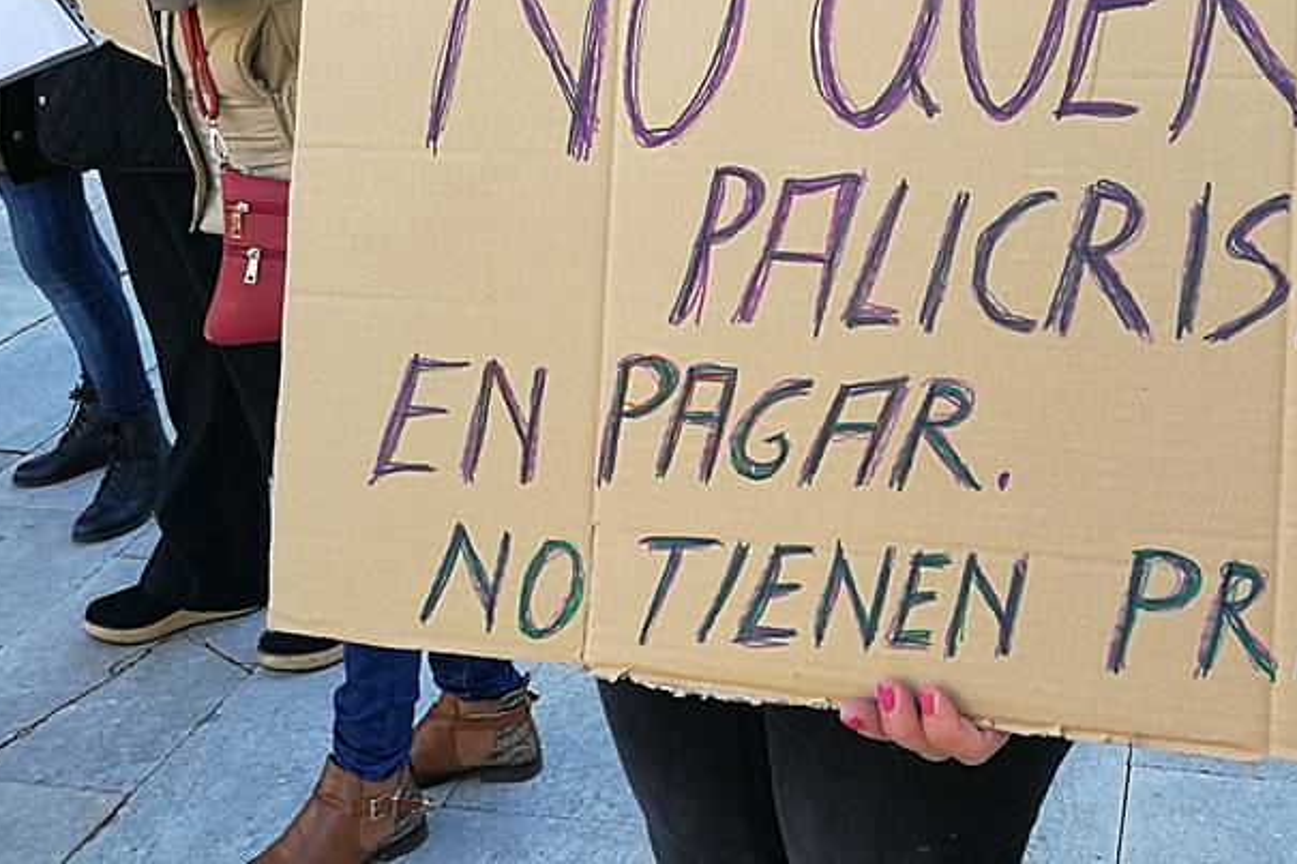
Does the black shoe at [146, 618] fit in 0.034m of space side to side?
A. No
B. Yes
Answer:
A
